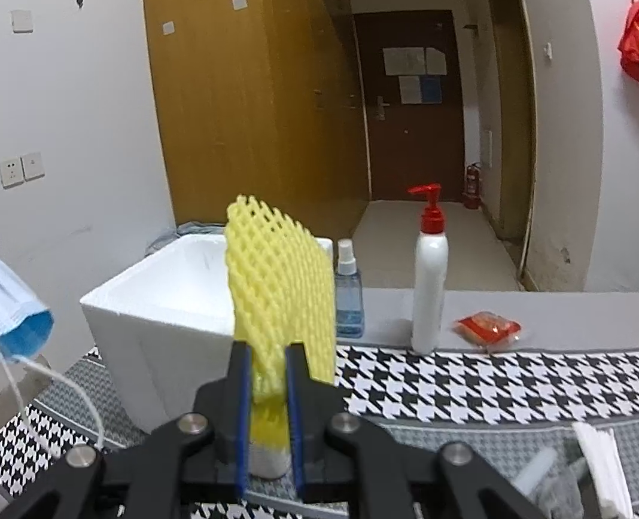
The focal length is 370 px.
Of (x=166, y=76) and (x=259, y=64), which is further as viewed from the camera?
(x=166, y=76)

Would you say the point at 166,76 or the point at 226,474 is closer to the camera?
the point at 226,474

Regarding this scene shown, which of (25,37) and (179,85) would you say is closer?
(25,37)

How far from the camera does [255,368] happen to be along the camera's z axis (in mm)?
117

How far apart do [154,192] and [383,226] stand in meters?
2.118

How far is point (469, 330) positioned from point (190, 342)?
355 mm

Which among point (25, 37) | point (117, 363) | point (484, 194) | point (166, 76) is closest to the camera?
point (117, 363)

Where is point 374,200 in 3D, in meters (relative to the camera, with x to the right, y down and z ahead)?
(0.624, -0.657, 4.027)

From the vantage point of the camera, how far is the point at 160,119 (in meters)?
1.495

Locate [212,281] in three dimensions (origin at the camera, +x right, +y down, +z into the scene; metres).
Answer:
(-0.122, 0.025, 0.406)

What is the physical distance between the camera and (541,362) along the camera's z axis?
0.383 meters

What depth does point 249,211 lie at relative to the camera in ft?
0.558

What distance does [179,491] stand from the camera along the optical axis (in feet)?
0.185

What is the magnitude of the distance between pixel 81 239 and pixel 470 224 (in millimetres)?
3004

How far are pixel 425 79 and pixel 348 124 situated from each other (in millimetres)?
1264

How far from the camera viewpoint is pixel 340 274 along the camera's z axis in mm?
459

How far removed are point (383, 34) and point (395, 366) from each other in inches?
149.10

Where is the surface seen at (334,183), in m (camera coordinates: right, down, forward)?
(0.102, -0.498, 2.375)

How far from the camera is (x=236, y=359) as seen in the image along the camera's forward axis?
0.106 metres

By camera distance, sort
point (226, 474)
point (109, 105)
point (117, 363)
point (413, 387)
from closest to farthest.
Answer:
1. point (226, 474)
2. point (117, 363)
3. point (413, 387)
4. point (109, 105)

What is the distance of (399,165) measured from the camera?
3785 millimetres

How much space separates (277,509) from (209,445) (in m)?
0.241

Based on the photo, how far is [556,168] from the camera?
149.4cm
